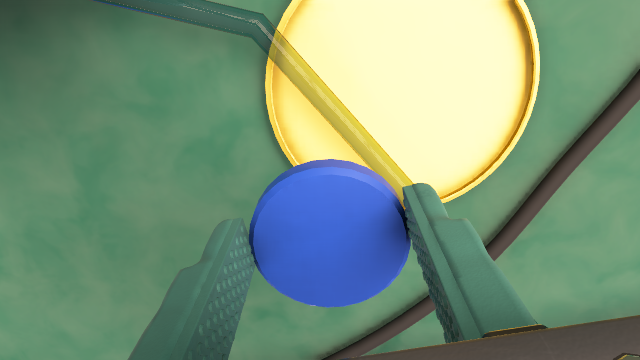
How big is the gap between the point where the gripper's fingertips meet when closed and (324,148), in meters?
0.145

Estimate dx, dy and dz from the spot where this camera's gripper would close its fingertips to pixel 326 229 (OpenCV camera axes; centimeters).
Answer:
(0.0, 0.1, -0.6)

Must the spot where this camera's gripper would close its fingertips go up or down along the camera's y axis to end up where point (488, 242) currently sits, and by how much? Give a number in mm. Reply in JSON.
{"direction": "down", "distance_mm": 33}

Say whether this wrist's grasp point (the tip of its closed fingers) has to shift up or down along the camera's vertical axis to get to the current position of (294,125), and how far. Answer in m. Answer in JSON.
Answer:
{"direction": "up", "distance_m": 0.055}

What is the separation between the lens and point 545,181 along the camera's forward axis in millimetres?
292

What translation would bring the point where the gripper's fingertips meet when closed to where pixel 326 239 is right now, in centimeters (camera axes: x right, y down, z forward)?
(0.0, 0.5, -0.4)

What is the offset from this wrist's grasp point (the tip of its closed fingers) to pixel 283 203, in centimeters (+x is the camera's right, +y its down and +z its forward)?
(-1.5, -0.9, -1.0)

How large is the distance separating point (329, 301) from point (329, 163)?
56mm

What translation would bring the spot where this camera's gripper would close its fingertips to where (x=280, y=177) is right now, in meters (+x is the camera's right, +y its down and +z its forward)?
(-0.016, -0.018, -0.006)

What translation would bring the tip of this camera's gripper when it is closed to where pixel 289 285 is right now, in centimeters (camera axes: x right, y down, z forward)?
(-1.4, 2.4, 0.4)

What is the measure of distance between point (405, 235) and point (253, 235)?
0.180 feet

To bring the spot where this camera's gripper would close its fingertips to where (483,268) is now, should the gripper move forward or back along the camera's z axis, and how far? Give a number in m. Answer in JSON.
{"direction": "back", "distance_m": 0.058}

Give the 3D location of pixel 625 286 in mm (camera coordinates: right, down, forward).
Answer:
(251, 88, 334)

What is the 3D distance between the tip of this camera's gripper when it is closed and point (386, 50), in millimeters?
157

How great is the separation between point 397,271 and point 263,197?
0.187 feet

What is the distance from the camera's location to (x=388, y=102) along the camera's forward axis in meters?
0.278

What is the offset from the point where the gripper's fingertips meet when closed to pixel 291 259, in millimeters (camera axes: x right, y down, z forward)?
(-13, 13, -1)

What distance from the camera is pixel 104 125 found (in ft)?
0.958

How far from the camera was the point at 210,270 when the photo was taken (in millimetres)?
121

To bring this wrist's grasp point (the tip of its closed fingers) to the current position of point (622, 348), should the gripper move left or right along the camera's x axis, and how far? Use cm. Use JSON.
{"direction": "right", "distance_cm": 3.8}
